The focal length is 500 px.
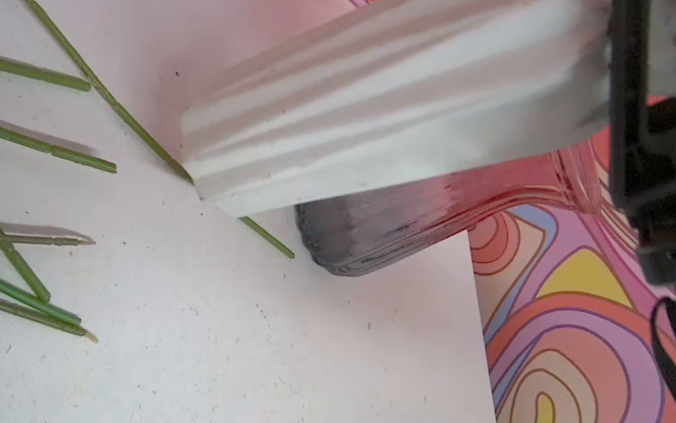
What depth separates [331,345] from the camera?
0.448 m

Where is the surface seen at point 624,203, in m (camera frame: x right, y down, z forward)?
(0.096, -0.001, 0.191)

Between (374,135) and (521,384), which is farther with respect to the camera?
(521,384)

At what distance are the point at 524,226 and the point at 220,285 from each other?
59.8 centimetres

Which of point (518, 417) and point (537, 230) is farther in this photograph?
point (537, 230)

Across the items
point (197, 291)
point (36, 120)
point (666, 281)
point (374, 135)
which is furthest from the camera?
point (197, 291)

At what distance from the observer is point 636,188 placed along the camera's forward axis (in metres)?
0.194

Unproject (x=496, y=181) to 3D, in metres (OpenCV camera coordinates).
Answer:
(0.107, -0.018, 0.379)

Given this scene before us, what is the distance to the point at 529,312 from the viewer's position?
792 mm

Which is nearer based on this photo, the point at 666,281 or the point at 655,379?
the point at 666,281

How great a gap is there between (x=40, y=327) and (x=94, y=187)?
0.085 m

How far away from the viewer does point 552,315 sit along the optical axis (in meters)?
0.773

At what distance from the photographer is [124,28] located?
0.338m

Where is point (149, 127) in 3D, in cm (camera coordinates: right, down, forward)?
(-13.1, -5.3, 33.5)

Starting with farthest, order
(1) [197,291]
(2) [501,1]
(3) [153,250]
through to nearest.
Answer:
(1) [197,291], (3) [153,250], (2) [501,1]

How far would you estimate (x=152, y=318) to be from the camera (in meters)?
0.297

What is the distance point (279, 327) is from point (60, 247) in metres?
0.187

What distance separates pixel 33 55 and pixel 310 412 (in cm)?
30.9

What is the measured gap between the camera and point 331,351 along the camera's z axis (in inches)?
17.54

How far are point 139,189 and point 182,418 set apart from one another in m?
0.140

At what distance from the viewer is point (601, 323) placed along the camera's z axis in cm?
73.7

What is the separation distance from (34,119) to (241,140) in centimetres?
12.0

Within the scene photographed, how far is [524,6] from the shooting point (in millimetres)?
210
